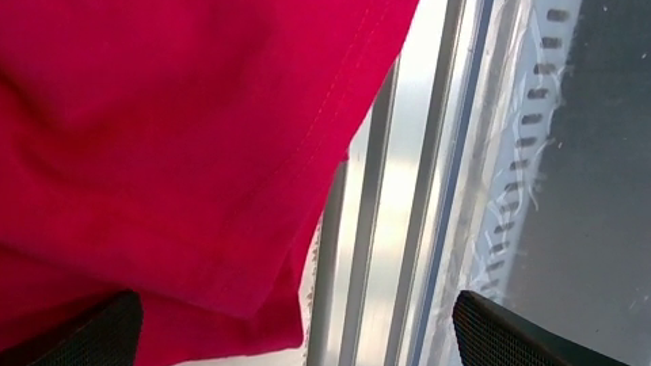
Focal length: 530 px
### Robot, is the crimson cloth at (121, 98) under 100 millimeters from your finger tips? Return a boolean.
true

